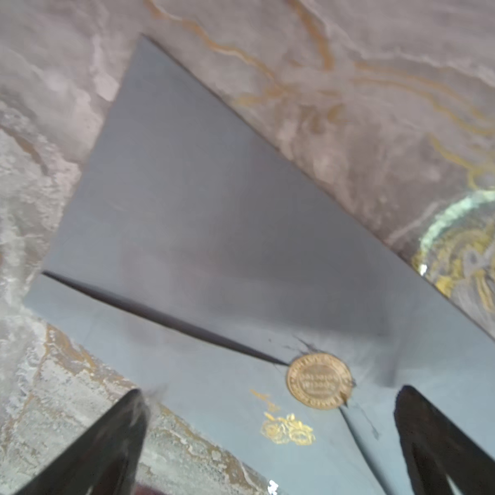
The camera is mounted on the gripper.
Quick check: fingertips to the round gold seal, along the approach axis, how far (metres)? 0.013 m.
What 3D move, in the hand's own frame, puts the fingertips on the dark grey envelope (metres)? Left: 0.018 m, up: 0.046 m, forward: 0.026 m.
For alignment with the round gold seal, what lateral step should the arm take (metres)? Right: 0.020 m.
